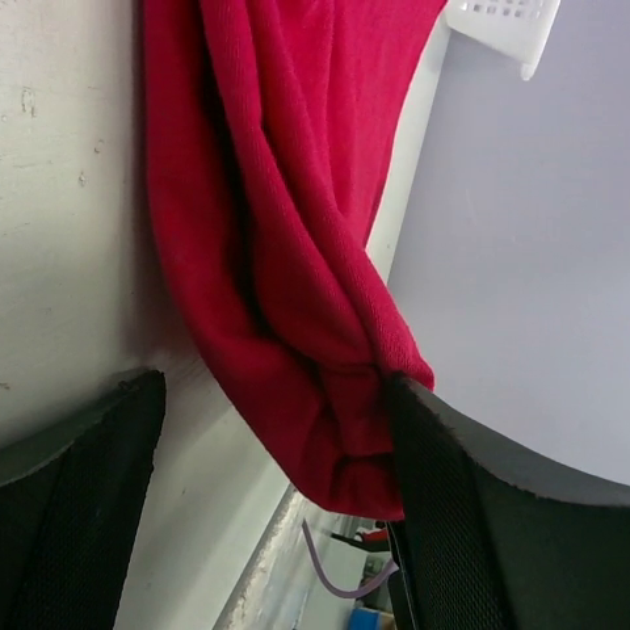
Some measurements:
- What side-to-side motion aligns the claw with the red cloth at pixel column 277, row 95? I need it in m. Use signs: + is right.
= 0.004
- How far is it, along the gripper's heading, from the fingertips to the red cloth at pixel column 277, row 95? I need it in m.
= 0.028
